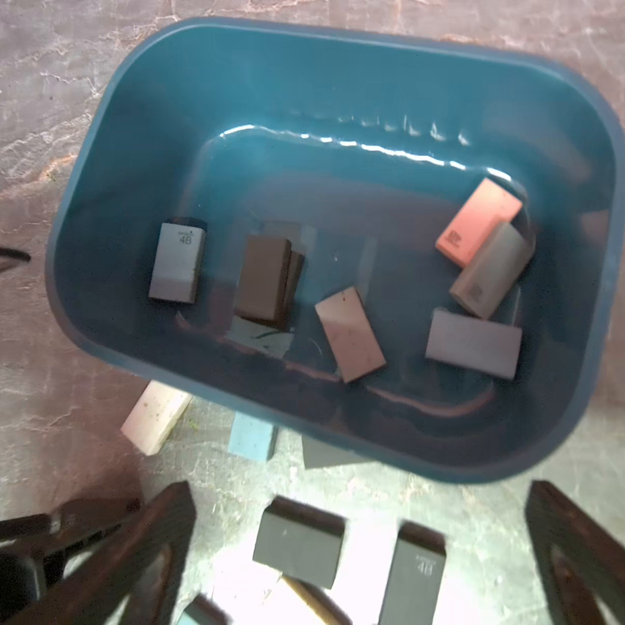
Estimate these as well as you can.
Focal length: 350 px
The length of the grey eraser at (474, 344) is what?
Answer:
About 4.5 centimeters, I think.
Judging from the image, how far is the salmon eraser at (491, 204) from the grey eraser at (474, 344)?
Answer:
Just about 7.2 centimeters.
Quick one: depth of the grey eraser at (474, 344)?
Answer:
18.1 centimeters.
